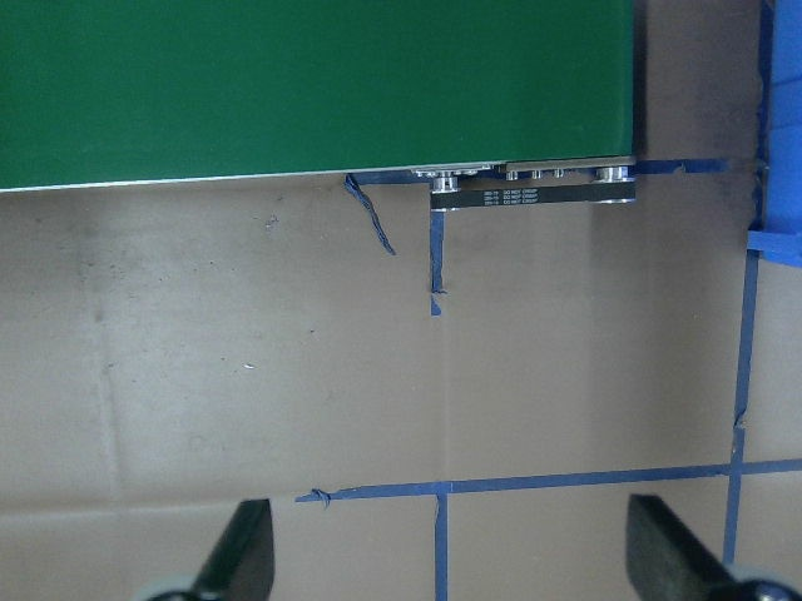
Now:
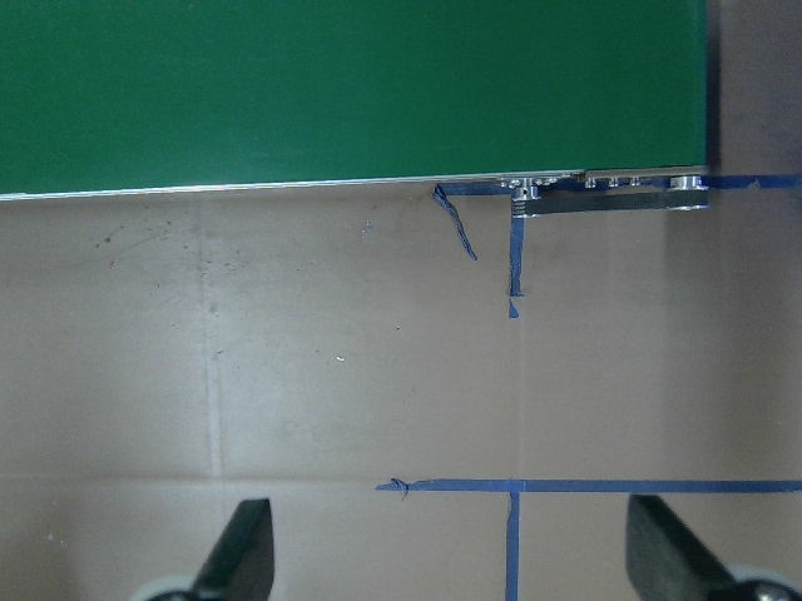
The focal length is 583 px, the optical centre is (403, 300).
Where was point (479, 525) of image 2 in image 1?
[406, 530]
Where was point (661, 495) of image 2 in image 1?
[587, 487]
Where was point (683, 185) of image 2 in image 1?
[609, 177]
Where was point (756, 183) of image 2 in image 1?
[682, 168]
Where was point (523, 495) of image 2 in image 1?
[450, 496]
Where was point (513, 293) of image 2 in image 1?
[434, 290]
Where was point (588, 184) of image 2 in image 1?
[510, 176]
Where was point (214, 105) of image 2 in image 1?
[77, 87]
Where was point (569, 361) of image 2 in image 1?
[494, 358]
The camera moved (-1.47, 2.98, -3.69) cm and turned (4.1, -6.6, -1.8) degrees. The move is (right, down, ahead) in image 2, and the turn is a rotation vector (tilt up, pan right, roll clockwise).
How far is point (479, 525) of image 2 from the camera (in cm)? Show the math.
Same point in image 1: (406, 530)
Lens distortion: small
Without the rotation = (406, 530) rotated by (-4.1, 6.6, 1.8) degrees = (466, 583)
Disparity in y = 583 - 525 = 58 px
Pixels from centre = 583 - 300 = 283 px
Depth = (focal length * move down - pixels from centre * move ahead) / disparity = (583 * 2.98 - 283 * (-3.69)) / 58 = (1737.34 - (-1044.27)) / 58 = 2781.61 / 58 = 48.0 cm
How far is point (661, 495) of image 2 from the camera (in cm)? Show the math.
Same point in image 1: (587, 487)
Lens distortion: small
Without the rotation = (587, 487) rotated by (-4.1, 6.6, 1.8) degrees = (663, 551)
Disparity in y = 551 - 495 = 56 px
Pixels from centre = 551 - 300 = 251 px
Depth = (focal length * move down - pixels from centre * move ahead) / disparity = (583 * 2.98 - 251 * (-3.69)) / 56 = (1737.34 - (-926.19)) / 56 = 2663.53 / 56 = 47.6 cm
